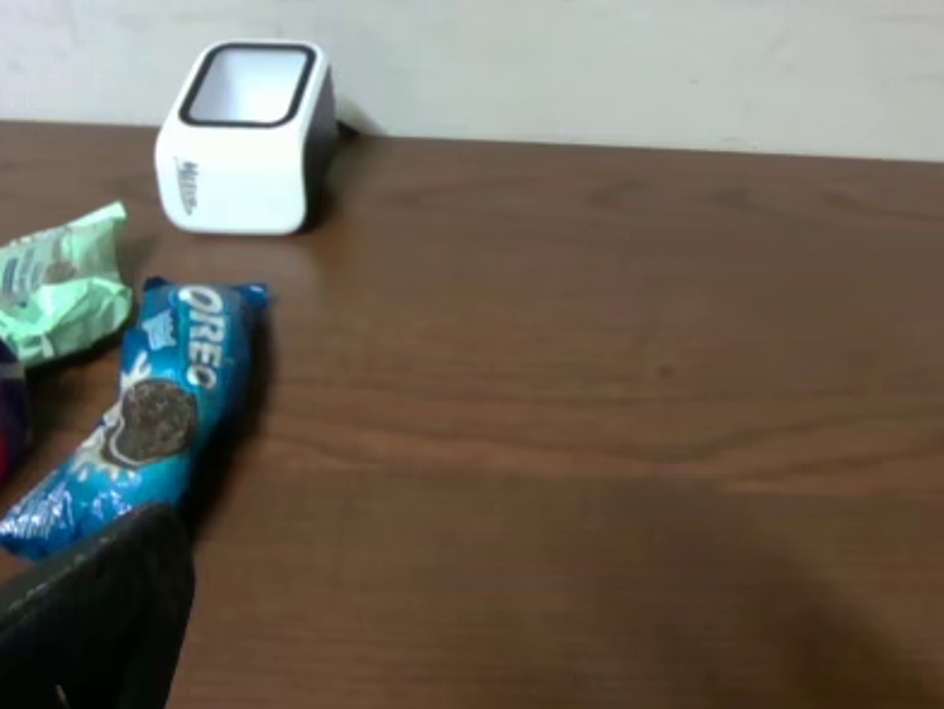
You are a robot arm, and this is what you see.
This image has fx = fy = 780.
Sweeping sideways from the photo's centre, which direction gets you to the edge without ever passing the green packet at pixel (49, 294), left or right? Right.
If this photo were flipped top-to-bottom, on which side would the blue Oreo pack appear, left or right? Left.
